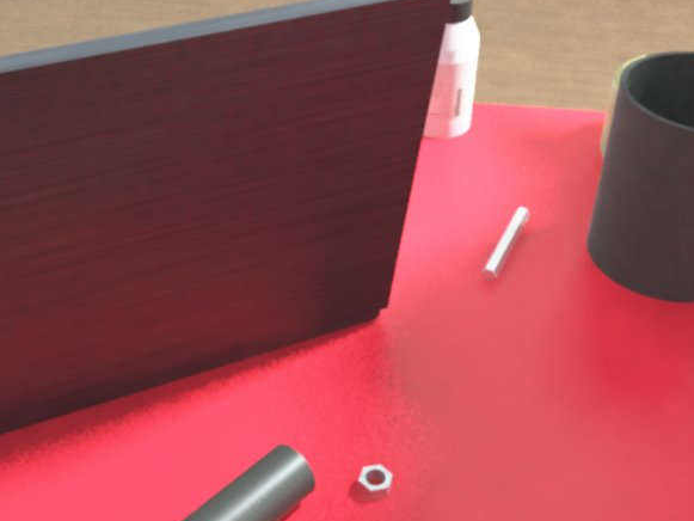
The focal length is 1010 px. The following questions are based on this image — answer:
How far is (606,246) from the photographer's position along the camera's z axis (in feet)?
1.794

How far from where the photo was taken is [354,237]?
0.461 metres

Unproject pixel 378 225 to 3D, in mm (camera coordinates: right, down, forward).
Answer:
(14, -16, 463)

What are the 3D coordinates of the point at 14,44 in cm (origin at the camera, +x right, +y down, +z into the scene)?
(-78.1, -50.7, 237.9)

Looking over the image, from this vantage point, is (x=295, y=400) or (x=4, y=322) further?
(x=295, y=400)

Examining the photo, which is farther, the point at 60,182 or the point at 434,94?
the point at 434,94

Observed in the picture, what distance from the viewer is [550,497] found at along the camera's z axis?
0.434 m

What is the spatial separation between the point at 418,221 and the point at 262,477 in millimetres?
227

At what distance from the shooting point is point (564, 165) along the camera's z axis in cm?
64.1

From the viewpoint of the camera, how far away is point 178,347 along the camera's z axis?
0.464 meters

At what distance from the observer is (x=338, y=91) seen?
0.390m

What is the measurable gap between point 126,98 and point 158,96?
0.012 metres

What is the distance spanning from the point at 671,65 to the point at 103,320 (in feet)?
1.075

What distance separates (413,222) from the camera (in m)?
0.589

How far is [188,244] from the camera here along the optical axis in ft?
1.364

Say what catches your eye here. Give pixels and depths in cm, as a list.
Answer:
- nut (375, 489): 42.7 cm

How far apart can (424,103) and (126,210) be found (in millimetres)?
129
